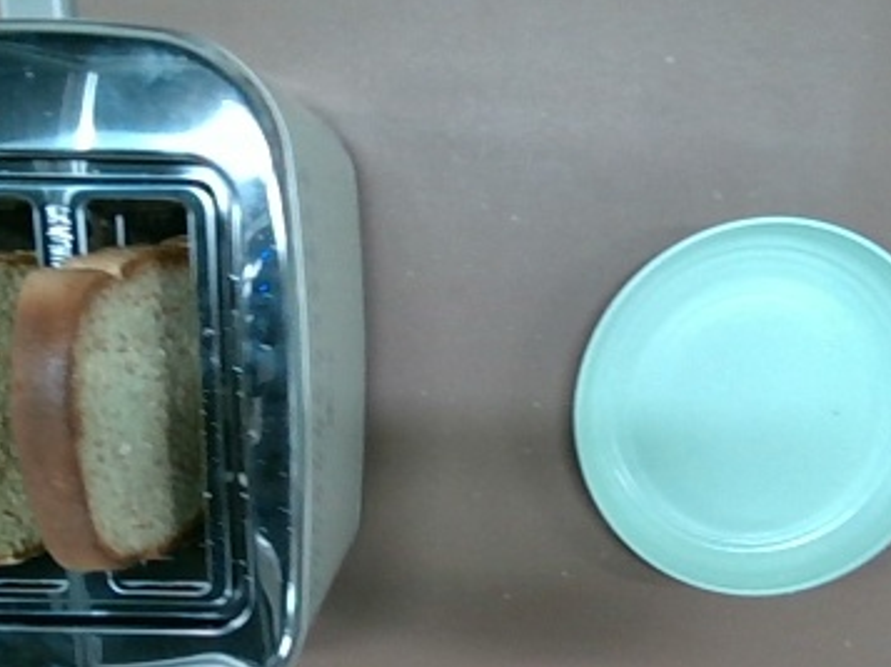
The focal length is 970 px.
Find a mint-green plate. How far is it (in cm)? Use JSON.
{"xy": [764, 400], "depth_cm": 51.8}
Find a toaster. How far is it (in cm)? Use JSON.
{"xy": [48, 133], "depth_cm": 31.1}
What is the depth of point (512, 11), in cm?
47.6
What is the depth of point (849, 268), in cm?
49.2
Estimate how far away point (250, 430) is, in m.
0.338
